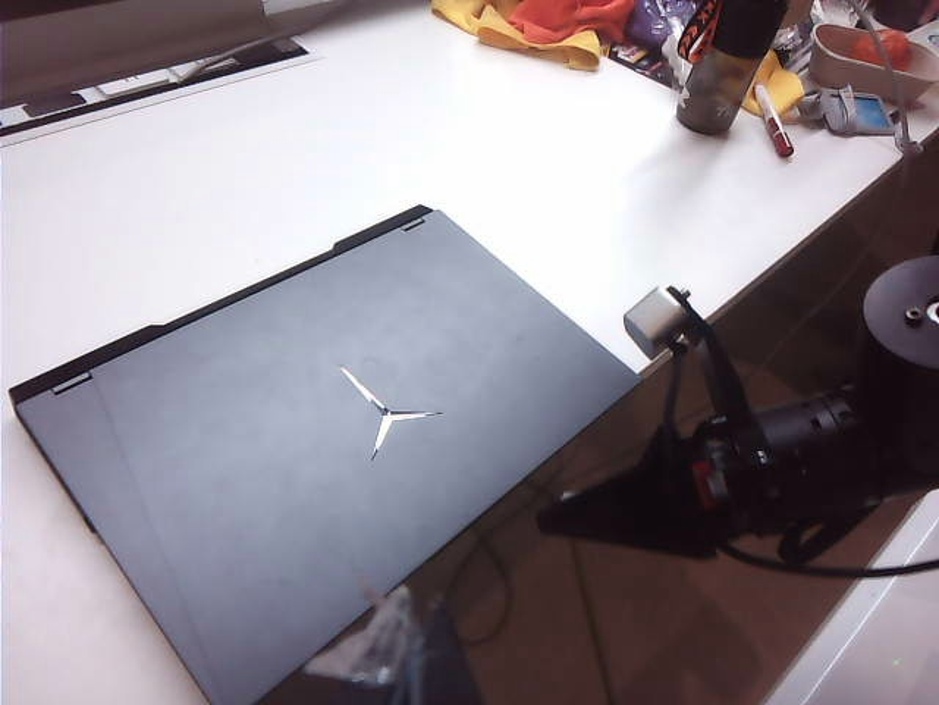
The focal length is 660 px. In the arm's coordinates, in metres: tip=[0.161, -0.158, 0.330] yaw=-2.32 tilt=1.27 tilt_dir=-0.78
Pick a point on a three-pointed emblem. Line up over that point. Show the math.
Three-pointed emblem: pixel (386, 416)
Spot straight below the gripper: below the picture
Gap right in the picture ≈ -0.033 m
Gap up in the picture ≈ 0.251 m
Picture right, in the arm's axes = (cos(yaw), sin(yaw)) = (cos(-2.32), sin(-2.32)) = (-0.681, -0.732)
Picture up, in the arm's axes = (-sin(yaw), cos(yaw)) = (0.732, -0.681)
Move = gap right × picture right + gap up × picture up = -0.033 × (-0.681, -0.732) + 0.251 × (0.732, -0.681) = (0.206, -0.147) m
New position = tip + move = (0.161, -0.158) + (0.206, -0.147) = (0.367, -0.305) m
Distance to move = √(0.206² + (-0.147)²) = 0.253 m
Lined up before moving (within 0.02 m)? 0.253 ≥ 0.02, so no
